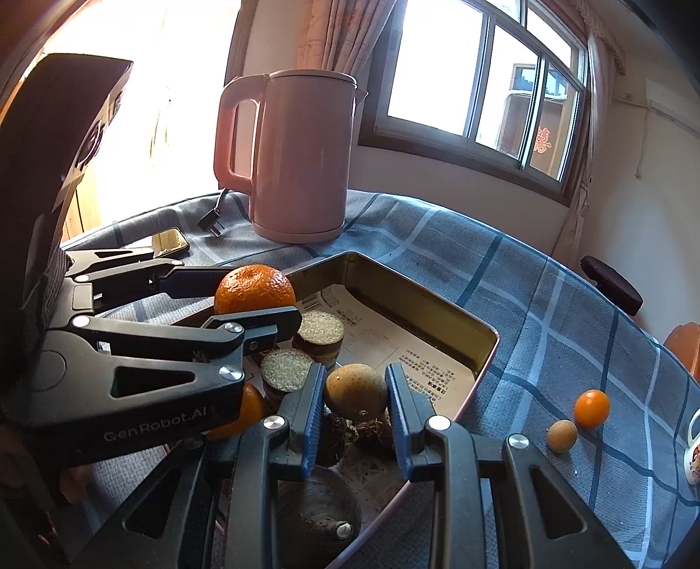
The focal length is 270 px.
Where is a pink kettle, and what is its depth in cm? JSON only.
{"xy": [297, 184], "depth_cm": 30.6}
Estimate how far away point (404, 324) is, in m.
0.231
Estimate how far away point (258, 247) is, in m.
0.310
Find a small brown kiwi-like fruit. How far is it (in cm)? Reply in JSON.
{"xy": [355, 394], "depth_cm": 10.0}
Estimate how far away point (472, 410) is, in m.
0.171
